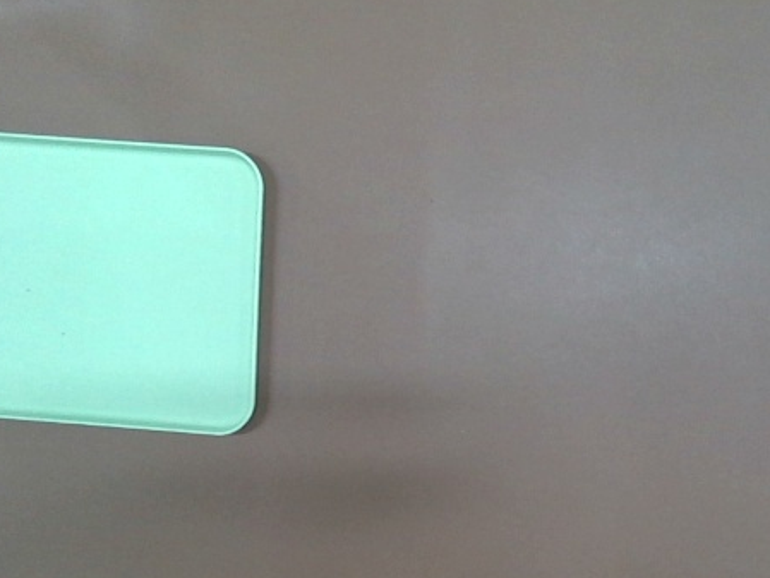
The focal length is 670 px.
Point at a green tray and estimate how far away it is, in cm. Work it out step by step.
Position in the image: (91, 264)
Edges: (78, 423), (97, 140)
Size in pixels = sqrt((97 - 78)^2 + (423 - 140)^2) = 284 px
True size ≈ 26.7 cm
Depth = focal length * true size / size in pixels = 670 * 26.7 / 284 = 63.0 cm
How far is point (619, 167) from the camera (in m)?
0.600
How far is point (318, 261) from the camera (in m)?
0.618
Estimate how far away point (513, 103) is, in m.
0.597
